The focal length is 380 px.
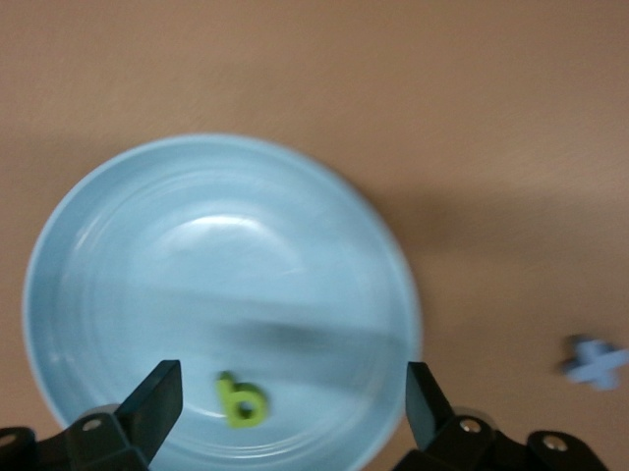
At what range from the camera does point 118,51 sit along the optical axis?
0.19 meters

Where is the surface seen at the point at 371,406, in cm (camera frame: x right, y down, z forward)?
(2.8, 8.7, 19.8)

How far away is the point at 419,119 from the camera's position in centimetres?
19.1

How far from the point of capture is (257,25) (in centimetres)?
18.8

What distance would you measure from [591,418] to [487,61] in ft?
0.66

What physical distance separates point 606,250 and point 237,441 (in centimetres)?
22.6

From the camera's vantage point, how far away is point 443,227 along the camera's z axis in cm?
19.8

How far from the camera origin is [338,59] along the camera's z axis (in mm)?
188

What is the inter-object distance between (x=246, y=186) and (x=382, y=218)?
0.238ft

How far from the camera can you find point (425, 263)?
20.2 centimetres

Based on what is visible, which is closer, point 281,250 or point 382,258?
point 382,258

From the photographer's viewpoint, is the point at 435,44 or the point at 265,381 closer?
the point at 435,44

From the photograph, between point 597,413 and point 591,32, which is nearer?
point 591,32

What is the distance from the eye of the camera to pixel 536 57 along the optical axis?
182 millimetres

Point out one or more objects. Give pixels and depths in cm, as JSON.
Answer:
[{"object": "blue plate", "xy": [118, 255], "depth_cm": 20.5}]

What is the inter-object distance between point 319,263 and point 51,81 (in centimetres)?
17.1

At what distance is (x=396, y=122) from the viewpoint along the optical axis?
0.628ft

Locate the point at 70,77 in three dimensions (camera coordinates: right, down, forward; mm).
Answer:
(-130, -85, 198)
